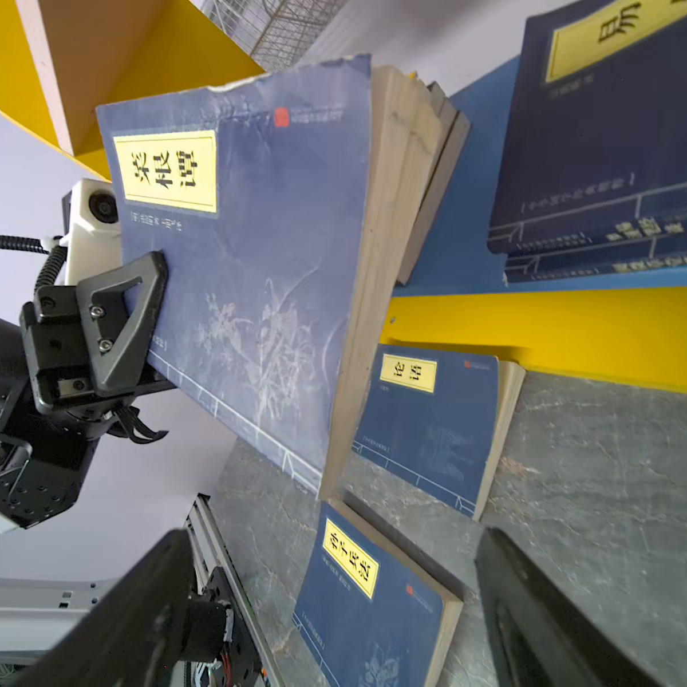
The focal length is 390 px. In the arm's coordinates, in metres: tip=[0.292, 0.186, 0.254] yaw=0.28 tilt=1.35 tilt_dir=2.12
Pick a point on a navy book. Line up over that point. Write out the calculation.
Navy book: at (375, 614)
Where the gripper would land: (680, 652)
Gap right in the image ≈ -0.215 m
Gap up in the image ≈ 0.041 m
Image right, in the arm's axes = (cos(yaw), sin(yaw)) = (cos(0.28), sin(0.28)) = (0.961, 0.276)
Image up, in the arm's axes = (-sin(yaw), cos(yaw)) = (-0.276, 0.961)
Move = gap right × image right + gap up × image up = -0.215 × (0.961, 0.276) + 0.041 × (-0.276, 0.961) = (-0.218, -0.020) m
New position = tip + move = (0.292, 0.186) + (-0.218, -0.020) = (0.074, 0.166) m
Length of the move = √((-0.218)² + (-0.020)²) = 0.219 m
Lined up before moving (within 0.02 m)? 0.219 ≥ 0.02, so no
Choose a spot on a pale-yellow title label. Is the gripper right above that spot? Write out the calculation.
Pale-yellow title label: at (355, 561)
Where the gripper would land: (680, 652)
Gap right in the image ≈ -0.235 m
Gap up in the image ≈ 0.084 m
Image right, in the arm's axes = (cos(yaw), sin(yaw)) = (cos(0.28), sin(0.28)) = (0.961, 0.276)
Image up, in the arm's axes = (-sin(yaw), cos(yaw)) = (-0.276, 0.961)
Move = gap right × image right + gap up × image up = -0.235 × (0.961, 0.276) + 0.084 × (-0.276, 0.961) = (-0.249, 0.016) m
New position = tip + move = (0.292, 0.186) + (-0.249, 0.016) = (0.043, 0.202) m
Length of the move = √((-0.249)² + 0.016²) = 0.250 m
Lined up (within 0.02 m)? 0.250 ≥ 0.02, so no
